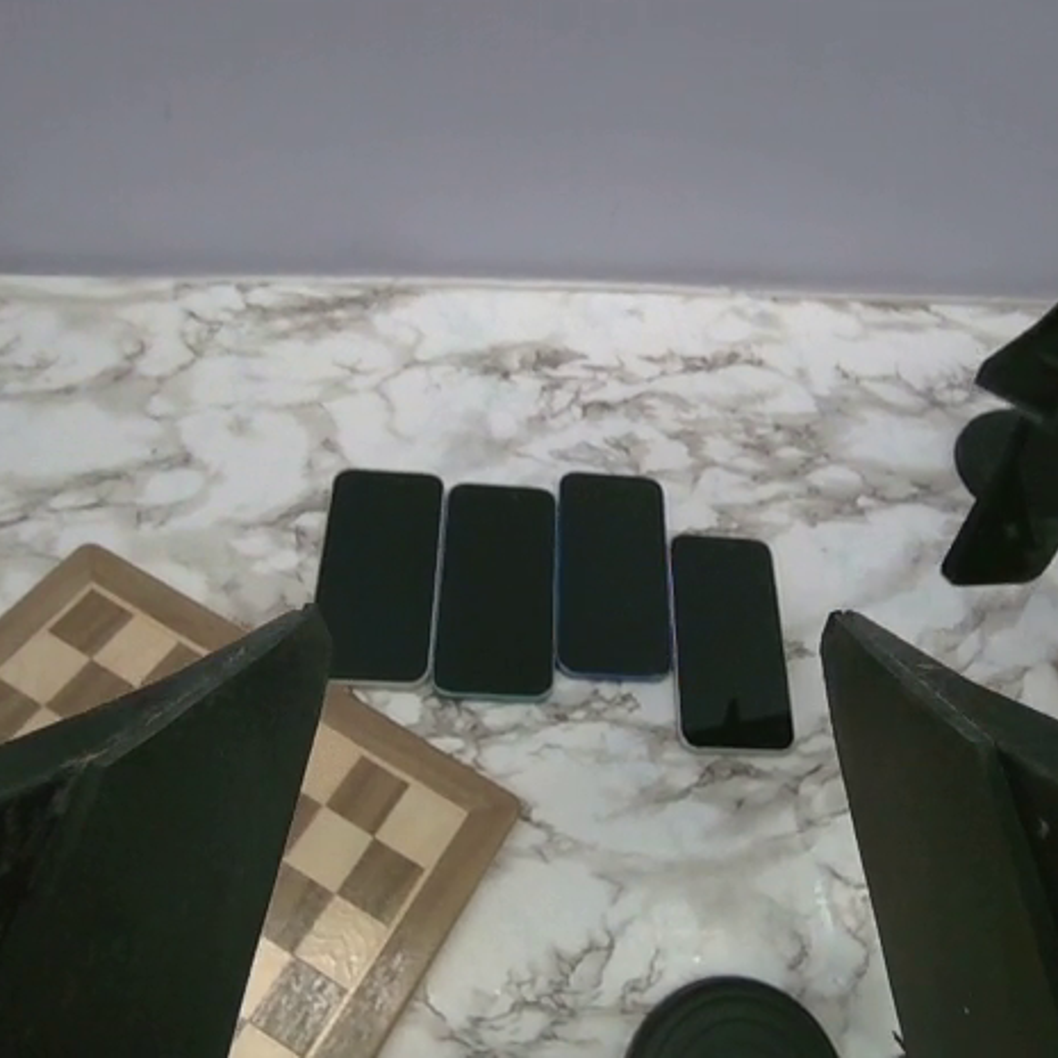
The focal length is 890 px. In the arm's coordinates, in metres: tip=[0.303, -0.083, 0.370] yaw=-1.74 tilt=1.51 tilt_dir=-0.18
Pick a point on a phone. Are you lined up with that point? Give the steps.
Phone: pixel (733, 704)
Spot straight below the gripper: (469, 985)
Gap right in the image ≈ 0.142 m
Gap up in the image ≈ 0.154 m
Image right, in the arm's axes = (cos(yaw), sin(yaw)) = (cos(-1.74), sin(-1.74)) = (-0.168, -0.986)
Image up, in the arm's axes = (-sin(yaw), cos(yaw)) = (0.986, -0.168)
Move = gap right · image right + gap up · image up = 0.142 · (-0.168, -0.986) + 0.154 · (0.986, -0.168) = (0.128, -0.166) m
Goal = tip + move = (0.303, -0.083) + (0.128, -0.166) = (0.431, -0.249) m
Length of the move = √(0.128² + (-0.166)²) = 0.210 m
Lined up (within 0.02 m)? 0.210 ≥ 0.02, so no
